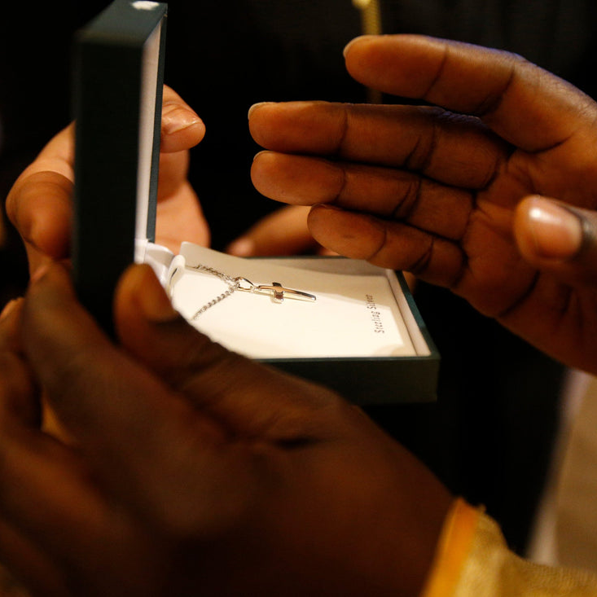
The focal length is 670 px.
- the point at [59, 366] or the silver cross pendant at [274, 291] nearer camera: the point at [59, 366]
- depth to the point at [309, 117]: 181 millimeters
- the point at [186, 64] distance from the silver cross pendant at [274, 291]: 100 millimeters
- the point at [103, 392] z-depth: 118 millimeters
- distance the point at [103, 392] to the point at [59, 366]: 11 millimeters
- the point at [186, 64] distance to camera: 240 millimeters
